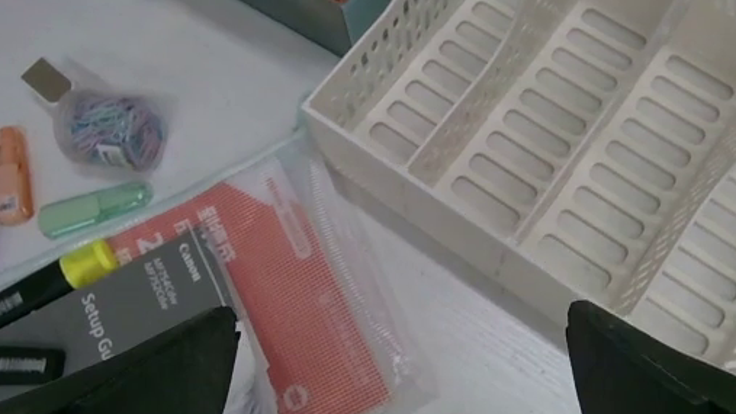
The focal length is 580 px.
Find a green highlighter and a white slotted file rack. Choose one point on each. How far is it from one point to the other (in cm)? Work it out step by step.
Green highlighter: at (71, 215), depth ≈ 43.8 cm
White slotted file rack: at (642, 140), depth ≈ 44.5 cm
Gap in the image plane ≈ 44.5 cm
Depth gap = 44.5 - 43.8 = 0.7 cm
Straight-line distance = sqrt(gap in the image plane^2 + depth gap^2) = sqrt(44.5^2 + 0.7^2) = 44.5 cm
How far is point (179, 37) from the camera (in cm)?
49.3
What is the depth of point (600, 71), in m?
0.463
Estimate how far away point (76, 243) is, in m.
0.442
